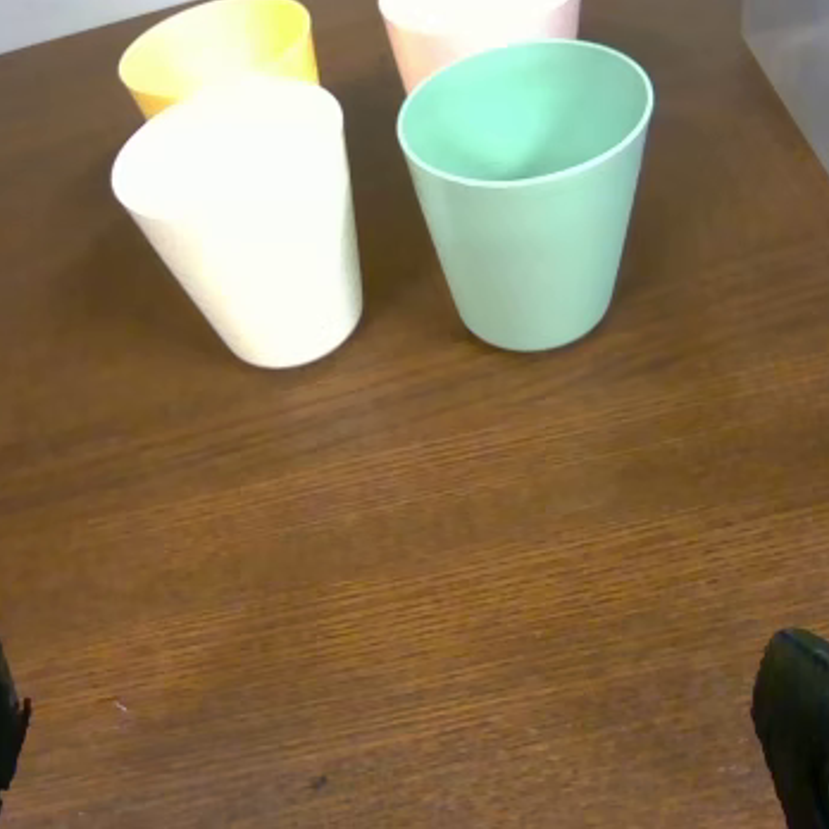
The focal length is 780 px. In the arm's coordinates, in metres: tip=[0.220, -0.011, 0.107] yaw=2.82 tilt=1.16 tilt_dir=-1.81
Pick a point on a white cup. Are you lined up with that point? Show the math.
White cup: at (253, 220)
Going straight down, the gripper lands: below the picture
Error right in the picture ≈ -0.052 m
Error up in the picture ≈ 0.158 m
Picture right, in the arm's axes = (cos(yaw), sin(yaw)) = (cos(2.82), sin(2.82)) = (-0.949, 0.316)
Picture up, in the arm's axes = (-sin(yaw), cos(yaw)) = (-0.316, -0.949)
Move = error right × picture right + error up × picture up = -0.052 × (-0.949, 0.316) + 0.158 × (-0.316, -0.949) = (-0.001, -0.166) m
New position = tip + move = (0.220, -0.011) + (-0.001, -0.166) = (0.219, -0.177) m
Length of the move = √((-0.001)² + (-0.166)²) = 0.166 m
Lined up (within 0.02 m)? 0.166 ≥ 0.02, so no
